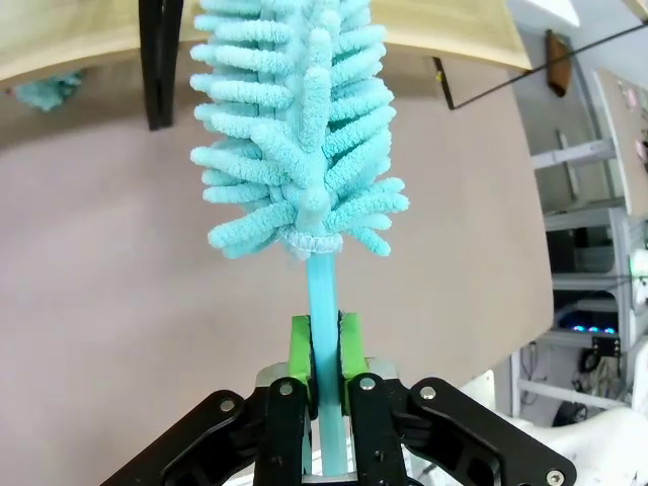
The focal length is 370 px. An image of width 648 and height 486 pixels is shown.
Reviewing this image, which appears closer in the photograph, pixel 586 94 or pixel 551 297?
pixel 551 297

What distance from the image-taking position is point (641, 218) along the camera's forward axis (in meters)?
1.169

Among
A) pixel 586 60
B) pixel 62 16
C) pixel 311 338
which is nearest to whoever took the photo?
pixel 311 338

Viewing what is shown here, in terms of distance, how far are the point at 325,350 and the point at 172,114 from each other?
32.7 centimetres

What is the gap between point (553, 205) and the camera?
2006 mm

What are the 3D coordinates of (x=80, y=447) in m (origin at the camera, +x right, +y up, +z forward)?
(-0.264, -0.213, 0.291)

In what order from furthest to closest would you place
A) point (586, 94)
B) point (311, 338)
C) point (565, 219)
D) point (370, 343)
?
point (586, 94) > point (565, 219) > point (370, 343) > point (311, 338)

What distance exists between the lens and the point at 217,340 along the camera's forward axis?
0.363m

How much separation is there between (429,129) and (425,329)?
0.275m

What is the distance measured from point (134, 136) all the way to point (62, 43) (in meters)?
0.168

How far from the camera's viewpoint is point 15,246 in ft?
0.910

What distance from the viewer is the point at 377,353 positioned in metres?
0.438

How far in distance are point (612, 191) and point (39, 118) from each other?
136.99 inches

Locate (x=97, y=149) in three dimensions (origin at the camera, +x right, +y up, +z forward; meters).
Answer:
(-0.234, 0.102, 0.317)

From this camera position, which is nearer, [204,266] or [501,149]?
[204,266]

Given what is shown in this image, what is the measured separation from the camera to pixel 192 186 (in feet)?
1.176

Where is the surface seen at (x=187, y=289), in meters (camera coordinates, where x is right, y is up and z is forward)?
(-0.140, -0.041, 0.353)

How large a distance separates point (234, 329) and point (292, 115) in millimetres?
311

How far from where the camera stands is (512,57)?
342 mm

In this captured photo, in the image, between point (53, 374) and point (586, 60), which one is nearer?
point (53, 374)

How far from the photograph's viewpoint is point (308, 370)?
0.117m

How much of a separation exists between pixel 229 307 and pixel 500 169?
18.10 inches

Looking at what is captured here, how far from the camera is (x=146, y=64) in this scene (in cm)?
21.1
